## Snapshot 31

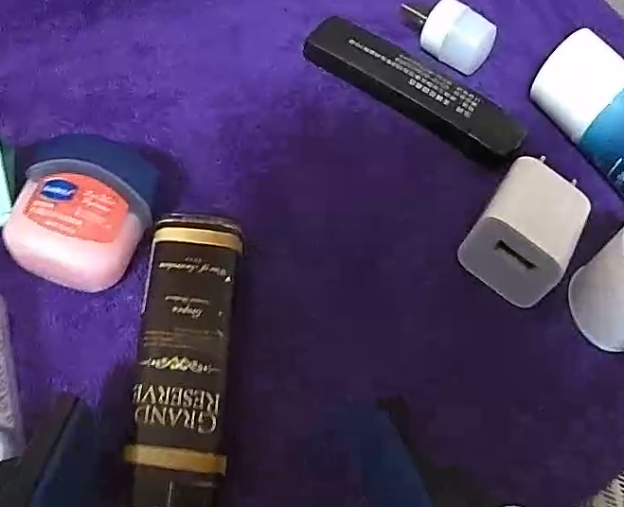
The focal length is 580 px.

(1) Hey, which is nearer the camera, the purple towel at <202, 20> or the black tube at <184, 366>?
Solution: the black tube
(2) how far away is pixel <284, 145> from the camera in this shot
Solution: 0.175 metres
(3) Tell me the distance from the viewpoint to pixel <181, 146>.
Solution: 0.169 metres
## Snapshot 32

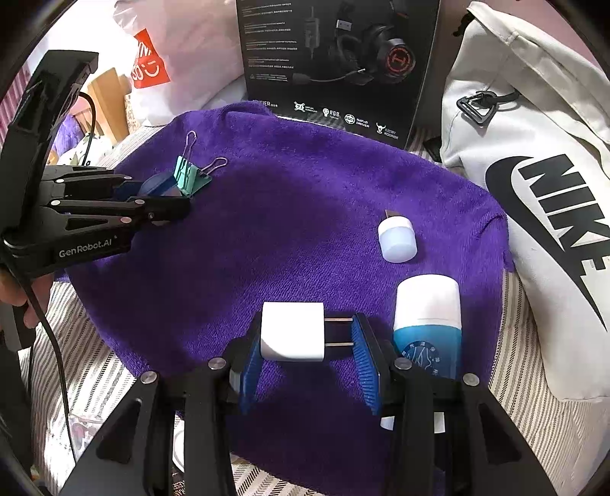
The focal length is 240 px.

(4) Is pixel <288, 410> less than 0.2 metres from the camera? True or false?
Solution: true
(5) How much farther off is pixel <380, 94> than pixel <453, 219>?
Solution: 0.027 metres
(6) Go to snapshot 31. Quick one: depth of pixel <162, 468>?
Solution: 0.115 metres
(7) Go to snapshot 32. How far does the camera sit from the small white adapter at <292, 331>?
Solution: 0.100 metres
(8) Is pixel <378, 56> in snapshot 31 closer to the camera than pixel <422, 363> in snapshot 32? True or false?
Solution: false
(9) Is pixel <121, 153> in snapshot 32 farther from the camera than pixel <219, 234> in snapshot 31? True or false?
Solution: true
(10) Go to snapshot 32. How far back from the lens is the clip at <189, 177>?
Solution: 0.171 metres
